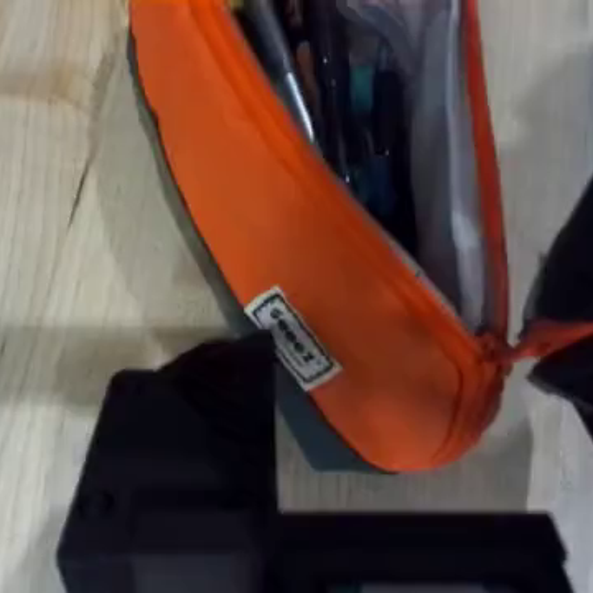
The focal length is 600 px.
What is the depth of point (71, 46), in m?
0.258
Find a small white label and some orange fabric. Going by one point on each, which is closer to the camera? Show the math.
Small white label: at (303, 354), depth ≈ 20.7 cm
Orange fabric: at (409, 401), depth ≈ 18.5 cm
Compare the depths: 18.5 < 20.7
Closer to the camera: orange fabric
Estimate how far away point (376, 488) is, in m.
0.249
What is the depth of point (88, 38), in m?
0.261
